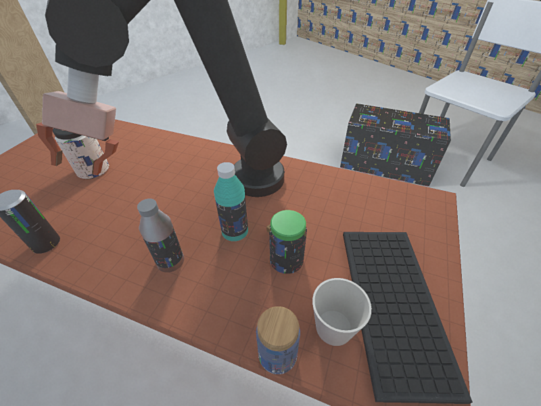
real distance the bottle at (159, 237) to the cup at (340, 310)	32.9 cm.
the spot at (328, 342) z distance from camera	47.6 cm.
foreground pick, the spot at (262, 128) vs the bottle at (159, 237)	The bottle at (159, 237).
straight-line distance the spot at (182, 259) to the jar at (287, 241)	22.2 cm.
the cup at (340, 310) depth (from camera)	50.9 cm.
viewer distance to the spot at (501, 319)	121.9 cm.
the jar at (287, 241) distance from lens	50.4 cm.
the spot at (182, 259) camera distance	58.7 cm.
